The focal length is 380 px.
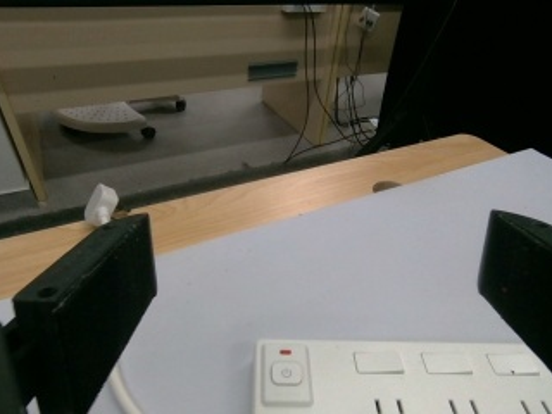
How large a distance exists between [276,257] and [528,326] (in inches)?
10.00

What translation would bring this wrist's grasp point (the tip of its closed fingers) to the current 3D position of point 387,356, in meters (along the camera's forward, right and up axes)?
(0.120, 0.060, -0.086)

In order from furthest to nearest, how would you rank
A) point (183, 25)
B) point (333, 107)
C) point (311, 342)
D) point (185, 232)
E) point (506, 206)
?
1. point (333, 107)
2. point (183, 25)
3. point (506, 206)
4. point (185, 232)
5. point (311, 342)

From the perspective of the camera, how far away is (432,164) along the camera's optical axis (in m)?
0.519

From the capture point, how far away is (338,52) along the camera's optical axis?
4.943 ft

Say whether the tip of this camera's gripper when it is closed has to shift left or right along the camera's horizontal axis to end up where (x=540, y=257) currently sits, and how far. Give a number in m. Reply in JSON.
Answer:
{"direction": "right", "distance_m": 0.046}

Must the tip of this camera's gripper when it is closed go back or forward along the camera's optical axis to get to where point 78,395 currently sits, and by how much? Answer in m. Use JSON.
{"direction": "back", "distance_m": 0.049}

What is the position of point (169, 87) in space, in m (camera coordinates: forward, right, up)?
(1.311, -0.372, 0.421)

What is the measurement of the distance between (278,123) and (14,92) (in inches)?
45.06

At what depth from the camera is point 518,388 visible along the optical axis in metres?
0.224

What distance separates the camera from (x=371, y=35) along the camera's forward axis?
1.516 m

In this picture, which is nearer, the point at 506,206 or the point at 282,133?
the point at 506,206

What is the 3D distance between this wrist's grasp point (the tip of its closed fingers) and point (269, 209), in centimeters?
30.3

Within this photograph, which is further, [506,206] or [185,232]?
[506,206]

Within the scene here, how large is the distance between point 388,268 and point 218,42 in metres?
1.182

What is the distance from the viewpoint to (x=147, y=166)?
1.541 m

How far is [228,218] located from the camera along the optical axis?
398mm

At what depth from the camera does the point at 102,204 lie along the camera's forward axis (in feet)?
1.150

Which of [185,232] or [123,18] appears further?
[123,18]

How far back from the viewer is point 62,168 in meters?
1.485

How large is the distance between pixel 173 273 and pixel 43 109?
1141 mm

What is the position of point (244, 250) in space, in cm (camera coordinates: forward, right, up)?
(33.2, -2.8, -3.9)

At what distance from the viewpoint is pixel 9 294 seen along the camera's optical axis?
301 millimetres

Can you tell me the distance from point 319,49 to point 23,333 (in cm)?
157.1

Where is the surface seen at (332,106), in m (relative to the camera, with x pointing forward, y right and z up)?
(1.671, 0.250, 0.451)

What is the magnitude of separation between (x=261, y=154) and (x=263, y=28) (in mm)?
532

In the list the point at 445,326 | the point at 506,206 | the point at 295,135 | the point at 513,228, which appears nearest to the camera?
the point at 513,228
